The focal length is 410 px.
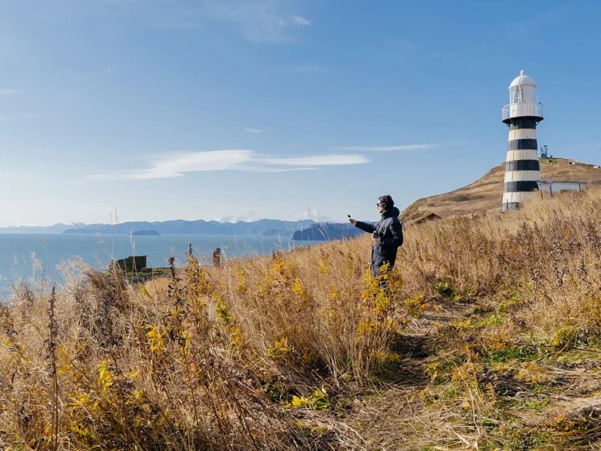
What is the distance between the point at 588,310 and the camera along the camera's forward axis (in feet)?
13.1

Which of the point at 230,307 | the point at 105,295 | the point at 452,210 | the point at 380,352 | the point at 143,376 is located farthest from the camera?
the point at 452,210

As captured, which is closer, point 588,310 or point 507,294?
point 588,310

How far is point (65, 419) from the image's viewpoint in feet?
7.80

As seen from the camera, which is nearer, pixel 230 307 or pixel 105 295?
pixel 230 307

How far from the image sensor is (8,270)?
44.1m

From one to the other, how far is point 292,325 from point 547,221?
7.56 meters

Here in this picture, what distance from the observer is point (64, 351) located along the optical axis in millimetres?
2781

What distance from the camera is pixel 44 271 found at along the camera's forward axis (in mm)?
6423

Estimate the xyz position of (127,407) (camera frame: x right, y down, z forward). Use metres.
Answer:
(-1.06, 1.11, 2.50)

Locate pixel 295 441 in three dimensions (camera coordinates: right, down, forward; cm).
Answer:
(-3, 144, 275)

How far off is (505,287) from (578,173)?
49.6 meters

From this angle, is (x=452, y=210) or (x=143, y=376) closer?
(x=143, y=376)

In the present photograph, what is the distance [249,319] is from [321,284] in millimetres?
1908

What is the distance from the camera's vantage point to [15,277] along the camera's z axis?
759 centimetres

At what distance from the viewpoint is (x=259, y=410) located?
2804 millimetres

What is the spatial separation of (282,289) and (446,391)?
192 cm

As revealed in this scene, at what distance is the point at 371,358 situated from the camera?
384cm

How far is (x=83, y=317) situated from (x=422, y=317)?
451 cm

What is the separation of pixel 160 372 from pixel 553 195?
54.8ft

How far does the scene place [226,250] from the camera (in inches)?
299

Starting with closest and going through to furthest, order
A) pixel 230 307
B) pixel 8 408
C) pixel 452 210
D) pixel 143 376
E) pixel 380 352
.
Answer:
1. pixel 8 408
2. pixel 143 376
3. pixel 380 352
4. pixel 230 307
5. pixel 452 210

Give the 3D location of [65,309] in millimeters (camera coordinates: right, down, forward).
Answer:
(-2976, 1068, 5171)
